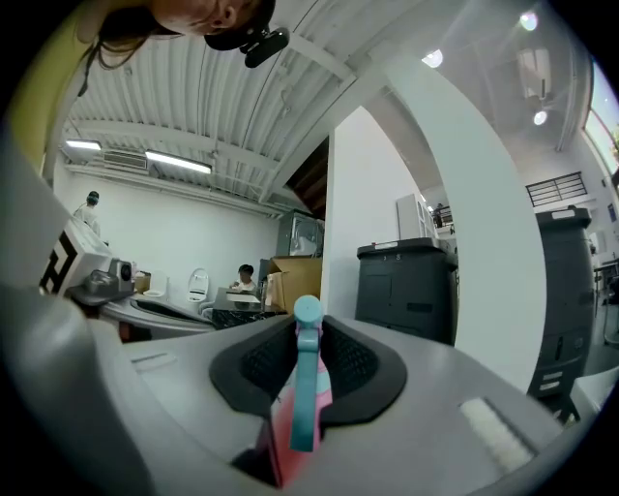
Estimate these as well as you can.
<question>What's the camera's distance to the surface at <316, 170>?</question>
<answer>Close to 203.6 centimeters.</answer>
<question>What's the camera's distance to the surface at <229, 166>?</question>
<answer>Close to 224.4 centimeters.</answer>
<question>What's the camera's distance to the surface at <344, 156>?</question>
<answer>Close to 128.8 centimeters.</answer>
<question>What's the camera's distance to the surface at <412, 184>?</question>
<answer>Close to 237.2 centimeters.</answer>
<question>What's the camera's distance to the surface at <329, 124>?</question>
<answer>Close to 125.2 centimeters.</answer>
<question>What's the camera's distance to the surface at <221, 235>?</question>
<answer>Close to 288.3 centimeters.</answer>
